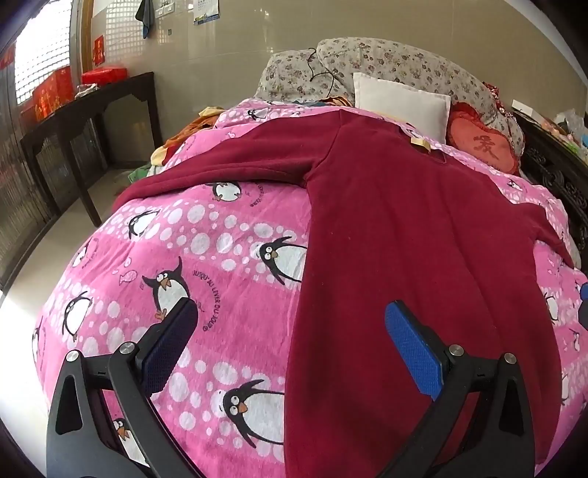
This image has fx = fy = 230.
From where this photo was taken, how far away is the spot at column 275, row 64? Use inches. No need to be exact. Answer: 30
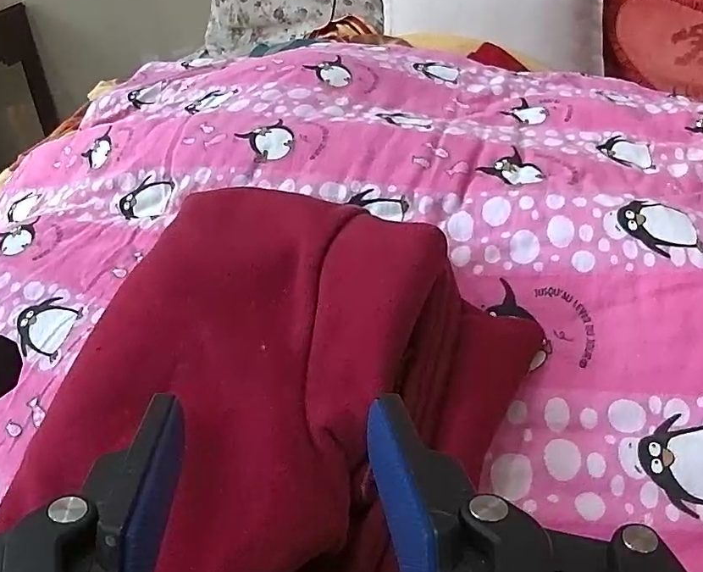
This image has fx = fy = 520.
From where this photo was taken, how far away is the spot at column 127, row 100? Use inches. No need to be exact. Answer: 24
